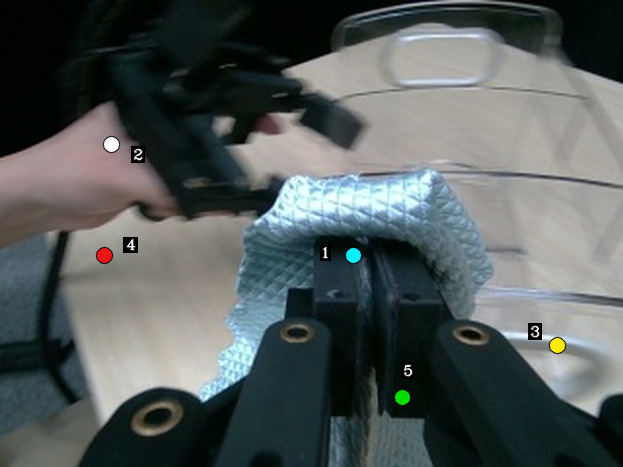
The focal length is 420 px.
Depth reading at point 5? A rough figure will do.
It's roughly 75 mm from the lens.
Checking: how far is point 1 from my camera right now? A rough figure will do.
It's about 90 mm away.
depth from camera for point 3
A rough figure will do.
It's about 258 mm away.
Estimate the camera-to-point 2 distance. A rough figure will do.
About 211 mm from the camera.
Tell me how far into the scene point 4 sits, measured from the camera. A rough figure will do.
Maybe 346 mm.
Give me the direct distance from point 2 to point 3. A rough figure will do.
They're about 280 mm apart.
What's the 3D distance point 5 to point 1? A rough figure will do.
That's roughly 30 mm.
